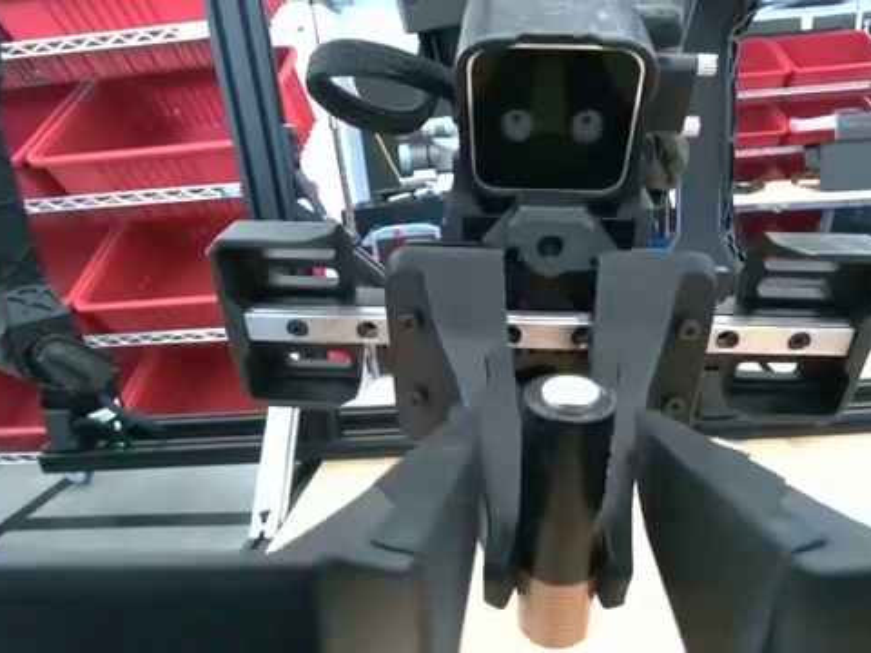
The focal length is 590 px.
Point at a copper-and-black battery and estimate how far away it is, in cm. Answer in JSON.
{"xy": [567, 428], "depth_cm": 8.6}
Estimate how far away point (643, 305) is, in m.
0.142
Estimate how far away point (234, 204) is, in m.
1.310
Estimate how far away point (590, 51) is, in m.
0.144
